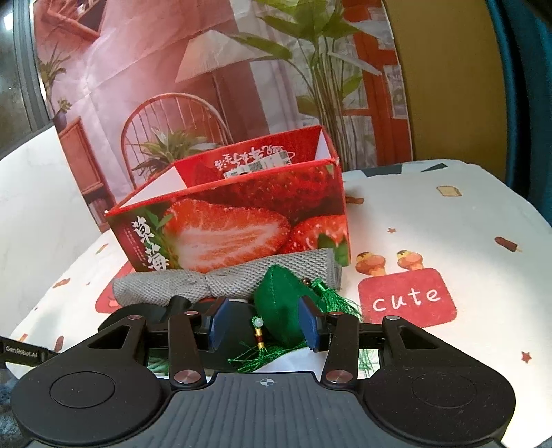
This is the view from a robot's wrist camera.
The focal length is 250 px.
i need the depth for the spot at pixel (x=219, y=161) about 46.3 cm
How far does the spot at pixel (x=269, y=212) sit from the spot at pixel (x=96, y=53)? about 87.9 cm
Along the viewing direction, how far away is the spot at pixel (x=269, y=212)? about 25.9 cm
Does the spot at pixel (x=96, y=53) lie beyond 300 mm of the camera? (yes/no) yes
